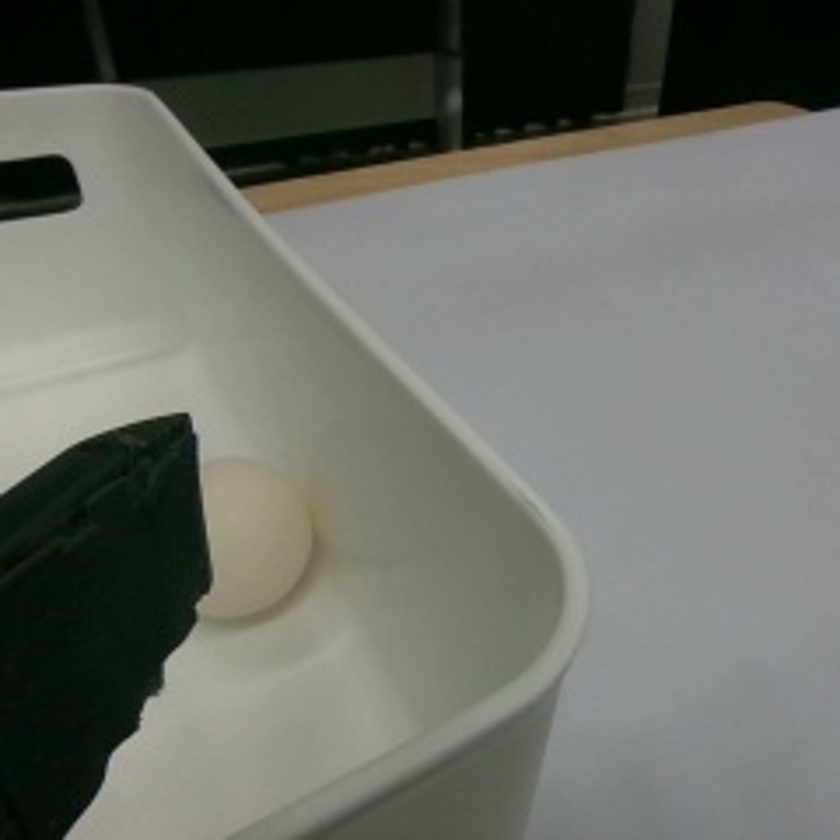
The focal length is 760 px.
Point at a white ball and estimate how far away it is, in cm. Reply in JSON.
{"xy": [257, 519], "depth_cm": 19.2}
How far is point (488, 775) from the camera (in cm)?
8.5
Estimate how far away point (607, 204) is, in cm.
45.0
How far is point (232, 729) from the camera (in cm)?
17.7
